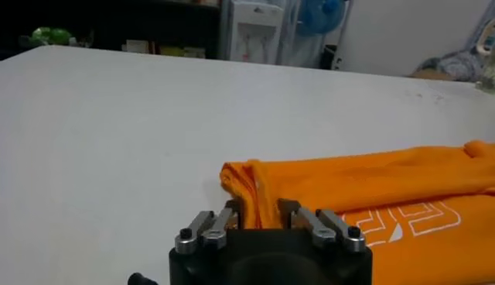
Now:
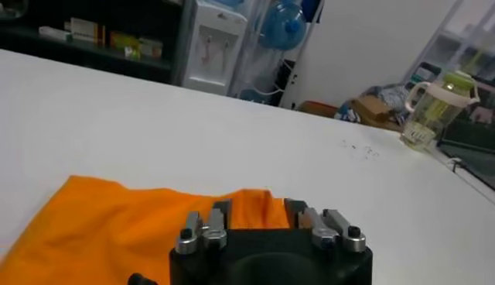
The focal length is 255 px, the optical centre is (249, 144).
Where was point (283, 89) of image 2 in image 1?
hidden
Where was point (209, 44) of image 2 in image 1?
[249, 40]
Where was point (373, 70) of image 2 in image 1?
[426, 41]
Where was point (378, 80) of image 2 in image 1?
[434, 51]
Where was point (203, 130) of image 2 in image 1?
[257, 88]
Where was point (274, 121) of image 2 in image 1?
[326, 80]
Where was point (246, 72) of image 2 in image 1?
[287, 65]
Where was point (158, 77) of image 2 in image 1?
hidden
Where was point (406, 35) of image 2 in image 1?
out of view
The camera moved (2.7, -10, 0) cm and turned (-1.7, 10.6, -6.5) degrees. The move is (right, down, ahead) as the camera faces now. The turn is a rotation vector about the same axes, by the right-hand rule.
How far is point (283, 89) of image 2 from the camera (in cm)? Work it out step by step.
In image 1: hidden, so can't triangulate
Depth ≈ 192.2 cm
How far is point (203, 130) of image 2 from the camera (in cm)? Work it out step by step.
In image 1: (257, 88)
Lens distortion: small
With the camera's turn undone = (257, 88) rotated by (1.7, -10.6, 6.5) degrees = (216, 78)
Shift in y = 78 − 130 = -52 px
Pixels from centre = 78 − 144 = -66 px
Depth = (focal length × move down − pixels from centre × move ahead) / shift = (255 × (-10) − (-66) × 0) / (-52) = (-2550 − 0) / (-52) = -2550 / (-52) = 49.0 cm
